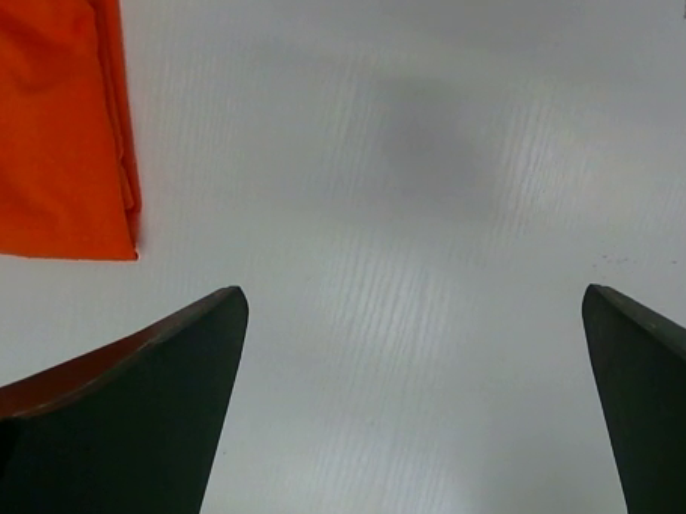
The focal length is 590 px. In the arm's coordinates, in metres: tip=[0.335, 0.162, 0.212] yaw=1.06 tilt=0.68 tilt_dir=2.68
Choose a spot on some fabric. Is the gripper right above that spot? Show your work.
Fabric: pixel (35, 177)
Where the gripper would land: (436, 176)
Error right in the picture ~ -0.232 m
Error up in the picture ~ 0.001 m
Picture right, in the arm's axes = (cos(yaw), sin(yaw)) = (cos(1.06), sin(1.06)) = (0.489, 0.872)
Picture up, in the arm's axes = (-sin(yaw), cos(yaw)) = (-0.872, 0.489)
Move = error right * picture right + error up * picture up = -0.232 * (0.489, 0.872) + 0.001 * (-0.872, 0.489) = (-0.114, -0.202) m
Target = tip + move = (0.335, 0.162) + (-0.114, -0.202) = (0.221, -0.040) m
Length of the move = sqrt((-0.114)**2 + (-0.202)**2) = 0.232 m
Lined up (within 0.02 m)? 0.232 >= 0.02, so no
